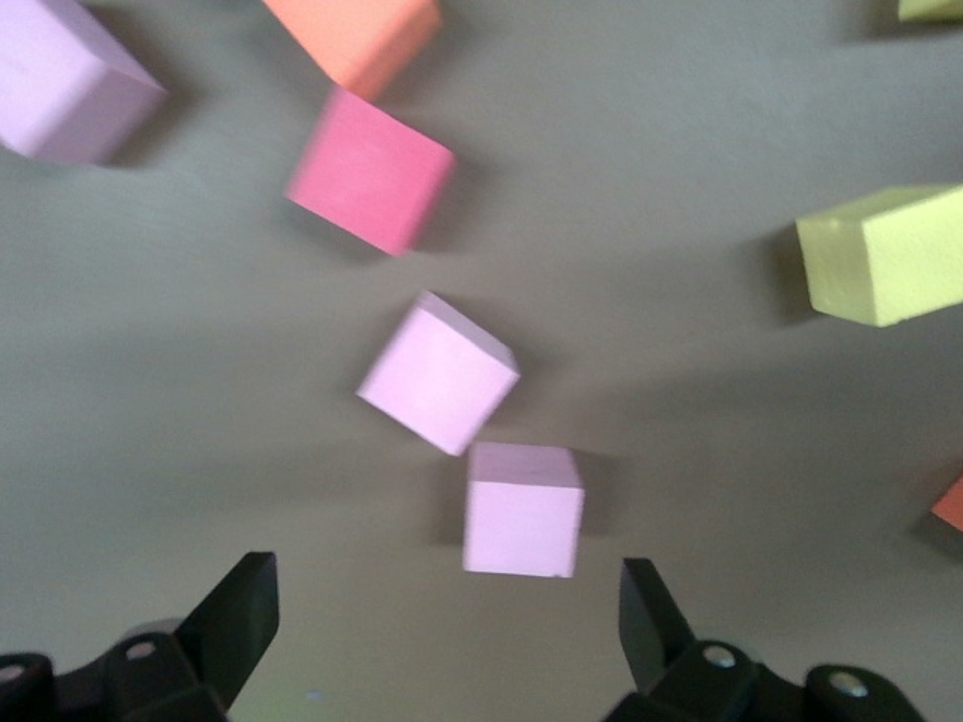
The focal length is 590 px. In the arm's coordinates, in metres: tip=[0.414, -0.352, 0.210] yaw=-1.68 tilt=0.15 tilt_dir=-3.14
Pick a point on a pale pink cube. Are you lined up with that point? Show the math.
Pale pink cube: pixel (527, 495)
Where the gripper would land: (461, 413)
Error right in the picture ≈ 0.036 m
Error up in the picture ≈ -0.049 m
Picture right, in the arm's axes = (cos(yaw), sin(yaw)) = (cos(-1.68), sin(-1.68)) = (-0.109, -0.994)
Picture up, in the arm's axes = (-sin(yaw), cos(yaw)) = (0.994, -0.109)
Move = error right × picture right + error up × picture up = 0.036 × (-0.109, -0.994) + (-0.049) × (0.994, -0.109) = (-0.053, -0.030) m
New position = tip + move = (0.414, -0.352) + (-0.053, -0.030) = (0.361, -0.382) m
Length of the move = √((-0.053)² + (-0.030)²) = 0.061 m
Lined up (within 0.02 m)? 0.061 ≥ 0.02, so no
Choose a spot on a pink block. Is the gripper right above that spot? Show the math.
Pink block: pixel (443, 375)
Where the gripper would land: (461, 413)
Error right in the picture ≈ -0.009 m
Error up in the picture ≈ 0.022 m
Picture right, in the arm's axes = (cos(yaw), sin(yaw)) = (cos(-1.68), sin(-1.68)) = (-0.109, -0.994)
Picture up, in the arm's axes = (-sin(yaw), cos(yaw)) = (0.994, -0.109)
Move = error right × picture right + error up × picture up = -0.009 × (-0.109, -0.994) + 0.022 × (0.994, -0.109) = (0.023, 0.007) m
New position = tip + move = (0.414, -0.352) + (0.023, 0.007) = (0.437, -0.345) m
Length of the move = √(0.023² + 0.007²) = 0.024 m
Lined up (within 0.02 m)? 0.024 ≥ 0.02, so no
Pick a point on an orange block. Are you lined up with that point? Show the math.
Orange block: pixel (363, 41)
Where the gripper would land: (461, 413)
Error right in the picture ≈ -0.040 m
Error up in the picture ≈ 0.185 m
Picture right, in the arm's axes = (cos(yaw), sin(yaw)) = (cos(-1.68), sin(-1.68)) = (-0.109, -0.994)
Picture up, in the arm's axes = (-sin(yaw), cos(yaw)) = (0.994, -0.109)
Move = error right × picture right + error up × picture up = -0.040 × (-0.109, -0.994) + 0.185 × (0.994, -0.109) = (0.188, 0.020) m
New position = tip + move = (0.414, -0.352) + (0.188, 0.020) = (0.602, -0.332) m
Length of the move = √(0.188² + 0.020²) = 0.189 m
Lined up (within 0.02 m)? 0.189 ≥ 0.02, so no
